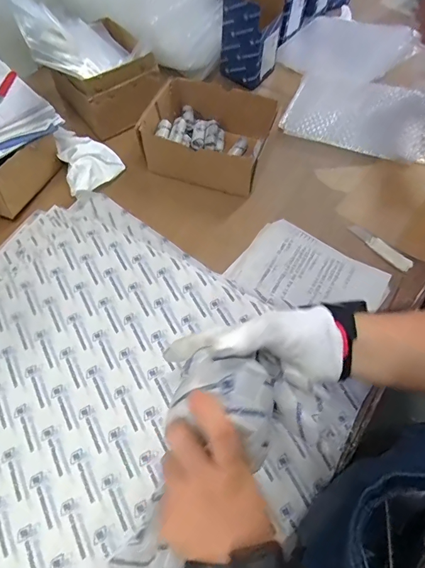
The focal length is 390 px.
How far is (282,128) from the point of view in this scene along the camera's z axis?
2.406ft

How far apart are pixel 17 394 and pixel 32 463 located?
0.086 m

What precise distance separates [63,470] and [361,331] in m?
0.351

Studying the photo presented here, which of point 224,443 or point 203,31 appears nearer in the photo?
point 224,443

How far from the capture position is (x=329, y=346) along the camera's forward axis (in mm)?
333

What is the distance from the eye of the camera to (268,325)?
0.326 m

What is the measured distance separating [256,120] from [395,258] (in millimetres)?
344

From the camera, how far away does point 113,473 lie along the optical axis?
1.429 ft

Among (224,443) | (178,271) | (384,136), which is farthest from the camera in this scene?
(384,136)

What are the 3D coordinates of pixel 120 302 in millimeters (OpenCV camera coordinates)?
(-128, 26, 546)

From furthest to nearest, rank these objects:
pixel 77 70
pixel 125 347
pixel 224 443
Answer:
1. pixel 77 70
2. pixel 125 347
3. pixel 224 443

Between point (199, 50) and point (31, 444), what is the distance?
0.777 m

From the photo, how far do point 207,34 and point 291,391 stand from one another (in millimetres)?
768

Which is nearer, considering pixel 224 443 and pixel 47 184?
pixel 224 443

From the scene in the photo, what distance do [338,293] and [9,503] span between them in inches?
19.19

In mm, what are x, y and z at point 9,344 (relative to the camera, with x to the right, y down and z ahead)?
(-267, 80, 517)

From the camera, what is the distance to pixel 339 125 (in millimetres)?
751

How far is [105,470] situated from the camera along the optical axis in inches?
17.22

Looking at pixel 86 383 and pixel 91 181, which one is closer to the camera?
pixel 86 383

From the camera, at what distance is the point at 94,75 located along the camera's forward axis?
68.3 cm

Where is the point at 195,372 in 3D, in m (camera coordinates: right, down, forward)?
(-0.013, 0.070, 0.311)

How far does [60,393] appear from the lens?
48.4 centimetres

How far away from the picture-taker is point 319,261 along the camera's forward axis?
60.9 centimetres
